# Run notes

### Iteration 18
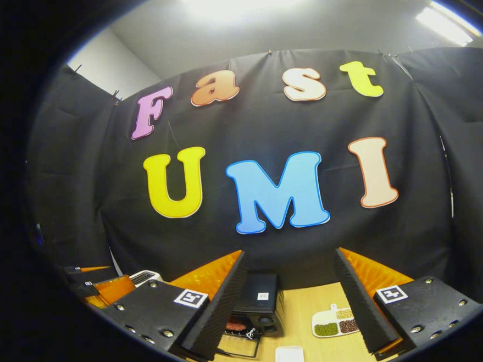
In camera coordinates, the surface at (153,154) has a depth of 0.73 m.
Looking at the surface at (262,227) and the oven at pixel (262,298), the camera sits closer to the oven at pixel (262,298).
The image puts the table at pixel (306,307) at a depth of 0.44 m.
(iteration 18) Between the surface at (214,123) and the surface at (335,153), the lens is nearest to the surface at (335,153).
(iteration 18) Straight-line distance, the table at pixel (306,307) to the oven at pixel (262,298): 0.24 m.

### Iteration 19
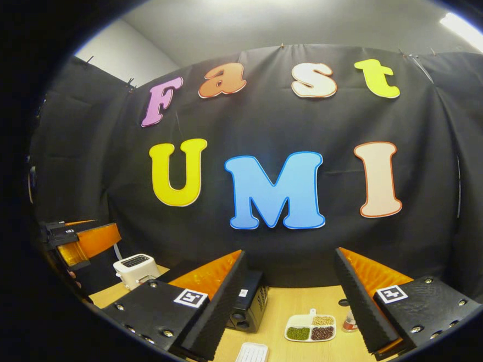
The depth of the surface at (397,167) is 0.44 m.
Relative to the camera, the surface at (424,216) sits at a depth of 0.38 m.
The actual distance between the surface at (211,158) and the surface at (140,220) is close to 0.55 m.
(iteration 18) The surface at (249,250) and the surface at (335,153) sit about 0.53 m from each other.
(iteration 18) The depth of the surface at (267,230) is 0.61 m.
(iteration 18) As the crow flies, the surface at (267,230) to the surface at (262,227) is 0.03 m.
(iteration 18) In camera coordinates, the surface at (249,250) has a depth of 0.62 m.
